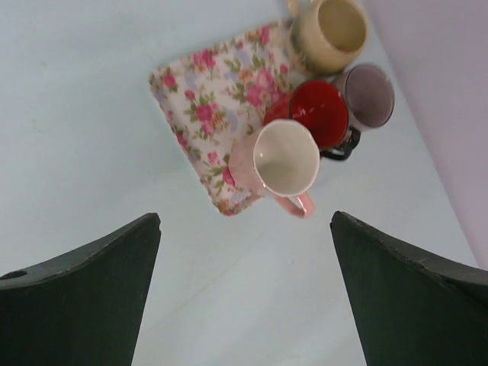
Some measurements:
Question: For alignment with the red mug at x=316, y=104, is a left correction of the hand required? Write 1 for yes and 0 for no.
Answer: 0

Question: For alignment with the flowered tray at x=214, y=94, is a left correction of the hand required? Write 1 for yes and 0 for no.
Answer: 1

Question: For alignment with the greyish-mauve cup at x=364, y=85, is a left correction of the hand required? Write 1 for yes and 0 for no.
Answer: 0

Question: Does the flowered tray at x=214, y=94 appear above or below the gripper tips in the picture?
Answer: above

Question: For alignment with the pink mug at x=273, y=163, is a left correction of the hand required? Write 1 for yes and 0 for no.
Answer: 0

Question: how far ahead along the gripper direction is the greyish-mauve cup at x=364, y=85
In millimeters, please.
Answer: 296

